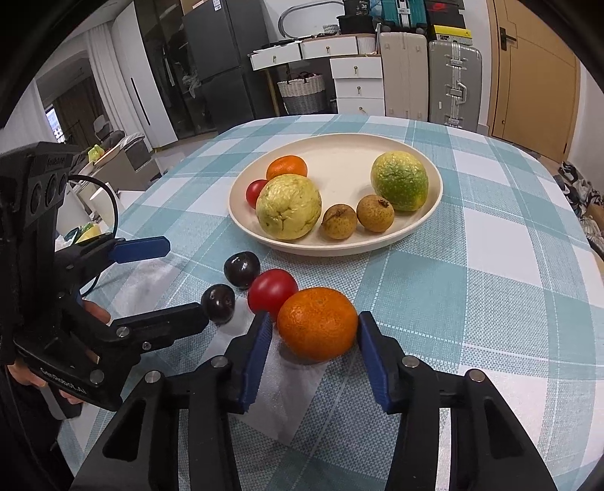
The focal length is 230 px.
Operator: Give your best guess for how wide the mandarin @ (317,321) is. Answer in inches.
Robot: approximately 1.6 in
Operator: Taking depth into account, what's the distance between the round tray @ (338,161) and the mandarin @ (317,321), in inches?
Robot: approximately 9.0 in
